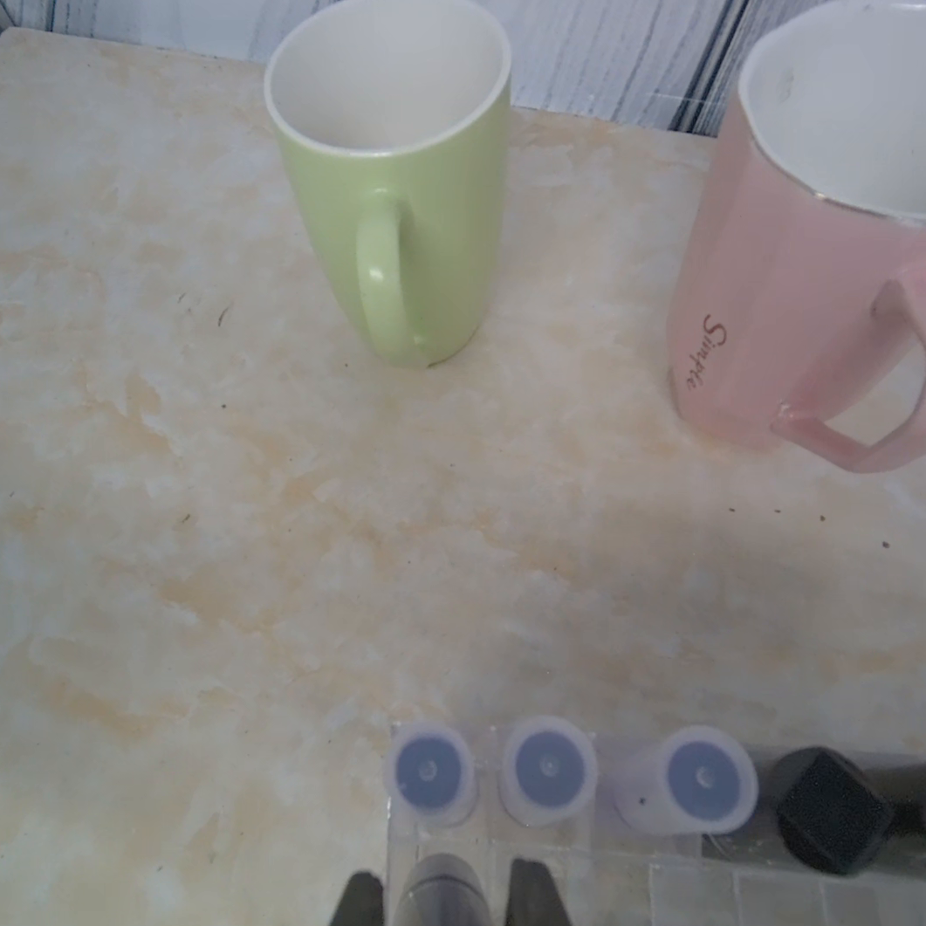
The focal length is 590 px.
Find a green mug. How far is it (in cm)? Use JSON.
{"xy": [391, 71], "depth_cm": 21.1}
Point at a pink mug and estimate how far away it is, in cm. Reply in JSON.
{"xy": [903, 129], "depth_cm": 17.9}
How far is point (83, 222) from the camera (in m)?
0.330
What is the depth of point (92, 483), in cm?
26.4
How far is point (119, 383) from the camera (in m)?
0.285
